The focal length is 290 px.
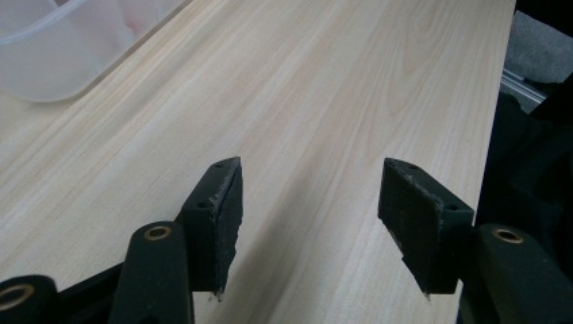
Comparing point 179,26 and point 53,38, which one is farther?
point 179,26

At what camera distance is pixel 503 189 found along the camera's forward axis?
0.26m

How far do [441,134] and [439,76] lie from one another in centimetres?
5.2

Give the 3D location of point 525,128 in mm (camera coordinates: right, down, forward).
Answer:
(240, -34, 293)

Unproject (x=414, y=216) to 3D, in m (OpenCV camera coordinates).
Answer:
(0.033, 0.014, 0.075)

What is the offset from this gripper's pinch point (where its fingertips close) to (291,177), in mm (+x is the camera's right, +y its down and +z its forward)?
(-7, 1, 47)

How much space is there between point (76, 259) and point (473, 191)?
0.698ft

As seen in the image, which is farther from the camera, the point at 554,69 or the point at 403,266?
the point at 554,69

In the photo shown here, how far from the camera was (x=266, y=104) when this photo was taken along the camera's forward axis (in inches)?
7.01

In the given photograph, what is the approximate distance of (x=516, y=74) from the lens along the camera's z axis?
128.6 cm

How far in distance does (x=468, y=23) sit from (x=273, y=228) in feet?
0.80

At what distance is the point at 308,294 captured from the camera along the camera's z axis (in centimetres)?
13.7

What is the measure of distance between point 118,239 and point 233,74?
0.11m

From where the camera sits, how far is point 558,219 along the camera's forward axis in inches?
9.15

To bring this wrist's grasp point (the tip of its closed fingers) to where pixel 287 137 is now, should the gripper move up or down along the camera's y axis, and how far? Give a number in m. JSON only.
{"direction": "up", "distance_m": 0.022}

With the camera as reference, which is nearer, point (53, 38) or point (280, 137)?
point (53, 38)

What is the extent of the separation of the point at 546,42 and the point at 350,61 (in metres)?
1.81

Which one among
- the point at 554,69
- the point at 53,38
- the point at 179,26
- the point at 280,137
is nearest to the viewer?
the point at 53,38

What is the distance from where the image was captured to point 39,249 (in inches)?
4.97

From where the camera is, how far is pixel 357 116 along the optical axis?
186 mm

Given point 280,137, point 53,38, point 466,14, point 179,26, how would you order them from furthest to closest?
point 466,14, point 179,26, point 280,137, point 53,38

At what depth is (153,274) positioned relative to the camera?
5.5 cm

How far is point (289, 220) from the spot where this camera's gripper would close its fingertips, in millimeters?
44

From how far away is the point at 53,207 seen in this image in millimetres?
134

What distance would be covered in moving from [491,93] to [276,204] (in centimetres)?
18.5

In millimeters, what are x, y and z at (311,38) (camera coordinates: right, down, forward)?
(18, -88, 208)

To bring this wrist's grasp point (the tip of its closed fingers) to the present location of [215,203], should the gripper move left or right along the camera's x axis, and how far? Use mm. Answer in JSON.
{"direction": "left", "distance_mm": 27}
